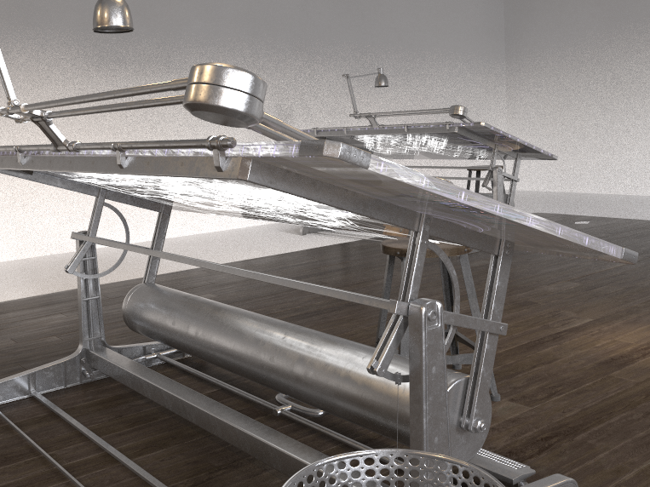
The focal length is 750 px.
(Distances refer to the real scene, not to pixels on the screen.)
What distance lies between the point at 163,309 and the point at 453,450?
4.15 ft

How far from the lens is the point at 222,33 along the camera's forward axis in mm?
6901

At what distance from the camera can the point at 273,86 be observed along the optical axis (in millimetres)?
7333

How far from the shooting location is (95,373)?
2861mm

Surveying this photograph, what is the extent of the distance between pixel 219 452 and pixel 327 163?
52.4 inches

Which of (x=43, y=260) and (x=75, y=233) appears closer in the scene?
(x=75, y=233)

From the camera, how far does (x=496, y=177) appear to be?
5.47 meters

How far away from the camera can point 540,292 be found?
4.09m

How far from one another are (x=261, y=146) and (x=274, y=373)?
103 cm

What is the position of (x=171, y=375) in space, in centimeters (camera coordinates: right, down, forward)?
(-59, 51, 294)

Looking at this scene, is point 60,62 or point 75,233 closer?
point 75,233

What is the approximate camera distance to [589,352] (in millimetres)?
3060

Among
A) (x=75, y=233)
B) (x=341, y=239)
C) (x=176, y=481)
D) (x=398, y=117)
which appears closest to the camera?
(x=176, y=481)

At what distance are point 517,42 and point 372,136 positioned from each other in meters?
4.21

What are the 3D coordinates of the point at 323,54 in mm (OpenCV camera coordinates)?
(-16, -1961, 7695)

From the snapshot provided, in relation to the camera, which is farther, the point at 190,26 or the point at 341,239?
the point at 190,26

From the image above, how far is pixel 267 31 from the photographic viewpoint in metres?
7.23

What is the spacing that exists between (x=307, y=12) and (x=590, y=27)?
3429 mm

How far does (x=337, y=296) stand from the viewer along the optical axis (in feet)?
5.30

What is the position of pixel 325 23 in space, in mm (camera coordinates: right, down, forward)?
(11, -2281, 7685)

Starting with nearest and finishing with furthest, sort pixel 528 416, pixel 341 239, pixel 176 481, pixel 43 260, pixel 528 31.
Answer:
pixel 176 481, pixel 528 416, pixel 43 260, pixel 341 239, pixel 528 31

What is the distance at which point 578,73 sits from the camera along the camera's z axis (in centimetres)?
888

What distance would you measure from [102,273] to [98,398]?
455mm
